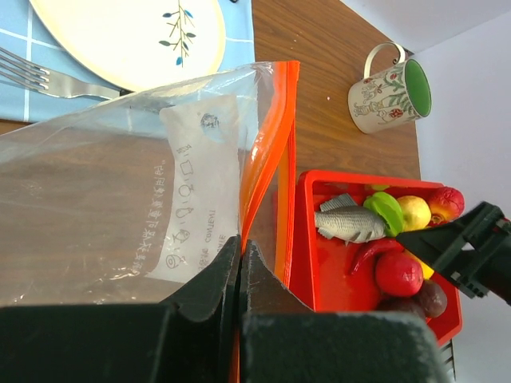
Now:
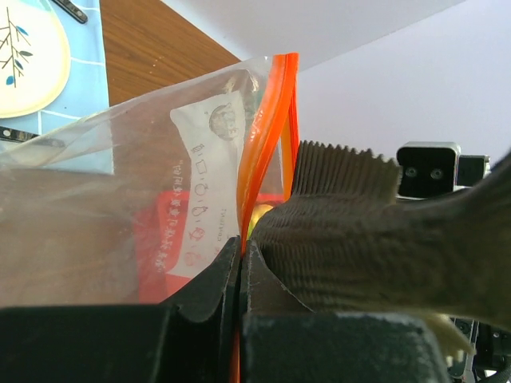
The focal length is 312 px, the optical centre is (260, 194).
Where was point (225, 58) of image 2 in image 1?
[363, 29]
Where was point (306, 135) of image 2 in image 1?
[452, 113]
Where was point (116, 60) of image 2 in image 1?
[262, 37]
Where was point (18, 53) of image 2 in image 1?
[185, 35]
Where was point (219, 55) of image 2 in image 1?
[358, 26]
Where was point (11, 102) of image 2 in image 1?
[180, 81]
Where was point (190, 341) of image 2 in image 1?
on the gripper
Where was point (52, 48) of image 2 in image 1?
[211, 28]
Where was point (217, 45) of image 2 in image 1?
[355, 15]
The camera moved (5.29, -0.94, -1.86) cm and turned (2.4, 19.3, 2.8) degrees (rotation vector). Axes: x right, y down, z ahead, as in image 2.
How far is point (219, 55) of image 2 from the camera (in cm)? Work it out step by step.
Match in image 1: (358, 26)
Lens distortion: small
Without the rotation = (358, 26) rotated by (-2.4, -19.3, -2.8) degrees = (242, 47)
Disparity in x = 242 - 219 = 23 px
Pixels from centre = 242 - 260 = -18 px
Depth = (focal length × move right - pixels from centre × move ahead) / disparity = (312 × 5.29 - (-18) × (-1.86)) / 23 = (1650.48 - 33.48) / 23 = 1617 / 23 = 70.3 cm
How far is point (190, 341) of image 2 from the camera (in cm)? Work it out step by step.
Match in image 1: it moves with the camera, so can't triangulate
Estimated depth ≈ 4.4 cm
